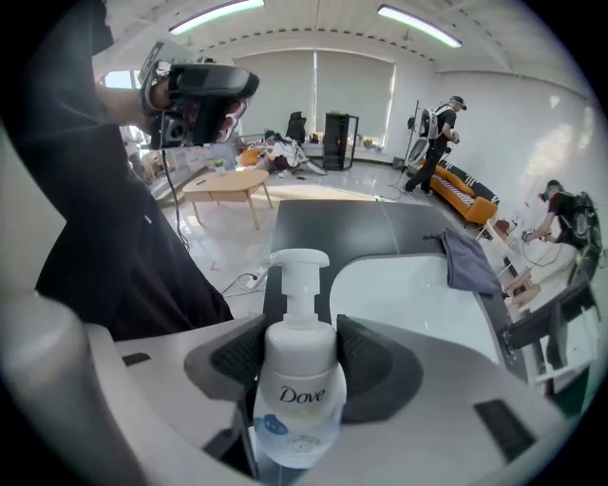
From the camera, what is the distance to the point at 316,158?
2.732 m

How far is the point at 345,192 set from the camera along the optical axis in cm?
197.7

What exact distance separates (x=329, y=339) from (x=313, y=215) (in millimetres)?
242

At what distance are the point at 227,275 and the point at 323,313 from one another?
108.3 cm

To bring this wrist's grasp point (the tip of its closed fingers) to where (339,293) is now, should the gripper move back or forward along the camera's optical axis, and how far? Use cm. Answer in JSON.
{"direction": "forward", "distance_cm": 7.8}

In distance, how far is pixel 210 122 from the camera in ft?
0.420

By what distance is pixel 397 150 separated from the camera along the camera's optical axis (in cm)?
272.6

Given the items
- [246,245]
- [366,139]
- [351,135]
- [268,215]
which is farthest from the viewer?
[366,139]

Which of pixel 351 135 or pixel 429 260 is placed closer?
pixel 429 260

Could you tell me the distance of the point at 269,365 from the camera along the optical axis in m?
0.083

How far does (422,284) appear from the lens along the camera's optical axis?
20.8cm

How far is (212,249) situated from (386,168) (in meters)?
3.842

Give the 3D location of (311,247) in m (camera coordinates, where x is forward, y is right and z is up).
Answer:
(0.235, 0.013, -0.005)

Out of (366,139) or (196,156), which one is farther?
(366,139)

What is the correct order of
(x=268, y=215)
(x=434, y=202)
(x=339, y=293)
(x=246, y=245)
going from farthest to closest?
1. (x=434, y=202)
2. (x=268, y=215)
3. (x=246, y=245)
4. (x=339, y=293)

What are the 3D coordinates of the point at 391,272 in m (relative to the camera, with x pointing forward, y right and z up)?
(0.216, 0.148, -0.048)

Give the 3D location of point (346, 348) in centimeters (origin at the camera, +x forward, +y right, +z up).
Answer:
(8.6, 3.0, -7.4)

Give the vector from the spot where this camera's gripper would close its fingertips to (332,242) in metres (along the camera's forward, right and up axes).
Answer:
(0.137, 0.056, 0.056)

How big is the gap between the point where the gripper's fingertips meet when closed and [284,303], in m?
0.068

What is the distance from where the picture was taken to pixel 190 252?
1.194 m

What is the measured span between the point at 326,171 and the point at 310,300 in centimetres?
268.6

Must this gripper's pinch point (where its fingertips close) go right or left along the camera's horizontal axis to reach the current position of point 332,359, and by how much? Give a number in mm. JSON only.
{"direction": "right", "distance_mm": 27}

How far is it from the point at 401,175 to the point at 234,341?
3.928 m

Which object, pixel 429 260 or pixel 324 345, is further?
pixel 429 260

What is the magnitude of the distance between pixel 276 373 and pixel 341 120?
2975 mm

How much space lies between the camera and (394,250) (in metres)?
0.234

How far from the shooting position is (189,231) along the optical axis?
139.2cm
